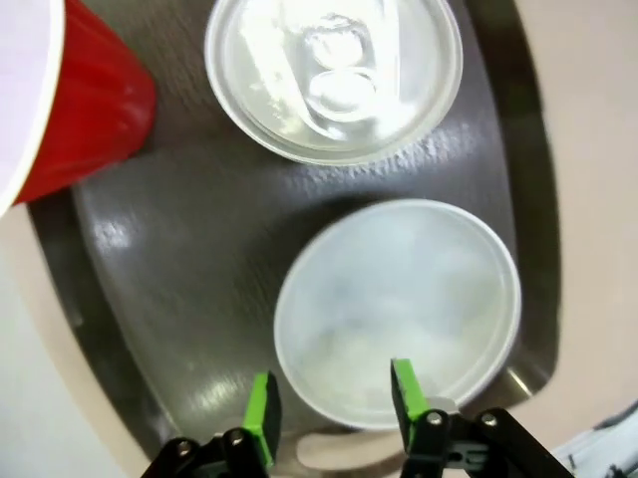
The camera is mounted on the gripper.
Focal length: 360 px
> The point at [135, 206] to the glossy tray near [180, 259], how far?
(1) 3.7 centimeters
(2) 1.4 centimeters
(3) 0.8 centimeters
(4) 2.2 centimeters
(1) 3.7 centimeters
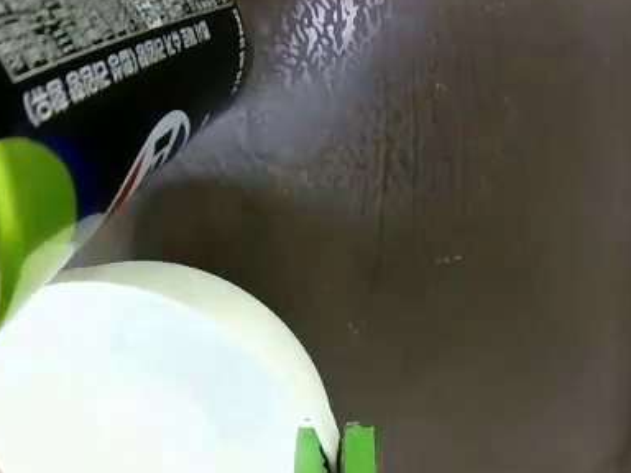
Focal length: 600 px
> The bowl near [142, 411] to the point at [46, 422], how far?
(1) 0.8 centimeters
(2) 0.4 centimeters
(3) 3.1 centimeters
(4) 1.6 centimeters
(3) 3.1 centimeters
